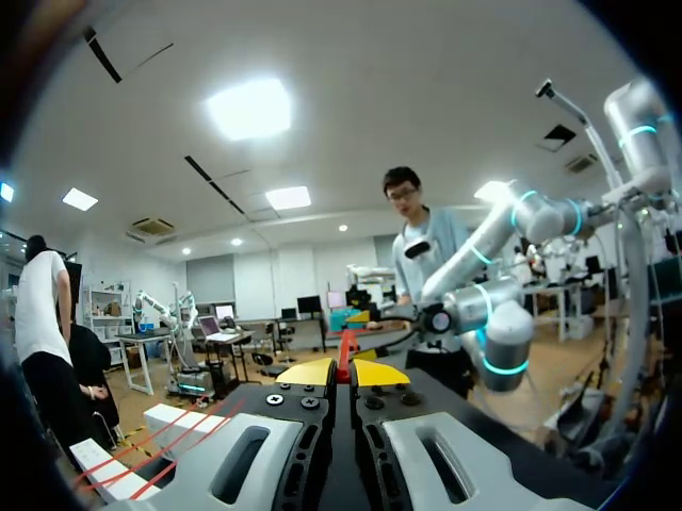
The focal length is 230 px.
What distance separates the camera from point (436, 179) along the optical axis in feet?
10.163

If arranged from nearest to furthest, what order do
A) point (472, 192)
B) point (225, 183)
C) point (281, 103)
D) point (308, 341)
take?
1. point (281, 103)
2. point (225, 183)
3. point (472, 192)
4. point (308, 341)

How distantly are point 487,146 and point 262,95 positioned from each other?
261.8 cm

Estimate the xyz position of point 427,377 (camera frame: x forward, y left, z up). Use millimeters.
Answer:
(656, -276, -385)

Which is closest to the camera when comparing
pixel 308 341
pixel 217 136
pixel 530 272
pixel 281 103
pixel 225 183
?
pixel 281 103

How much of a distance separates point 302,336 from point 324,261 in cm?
164.6

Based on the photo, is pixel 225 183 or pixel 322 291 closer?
pixel 225 183

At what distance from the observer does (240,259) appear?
473.5 centimetres

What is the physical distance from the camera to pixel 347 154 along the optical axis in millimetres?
2372

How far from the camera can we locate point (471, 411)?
1.221 feet

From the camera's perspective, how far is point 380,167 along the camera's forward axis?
8.872 feet

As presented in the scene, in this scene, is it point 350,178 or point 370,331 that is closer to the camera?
point 370,331

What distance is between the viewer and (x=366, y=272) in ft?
7.022

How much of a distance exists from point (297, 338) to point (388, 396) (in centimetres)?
470.4

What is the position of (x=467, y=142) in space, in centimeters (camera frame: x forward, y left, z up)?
(214.7, -145.8, 146.0)

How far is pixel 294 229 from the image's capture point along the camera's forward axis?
4203mm

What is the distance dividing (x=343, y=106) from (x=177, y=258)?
5.158 meters

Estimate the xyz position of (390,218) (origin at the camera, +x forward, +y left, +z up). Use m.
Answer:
(4.320, -0.874, 0.874)

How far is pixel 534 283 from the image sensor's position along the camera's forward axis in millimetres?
2707

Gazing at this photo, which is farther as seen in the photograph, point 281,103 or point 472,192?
point 472,192

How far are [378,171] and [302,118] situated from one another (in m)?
1.398

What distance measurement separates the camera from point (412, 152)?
7.880ft

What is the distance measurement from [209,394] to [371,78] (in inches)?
136.01
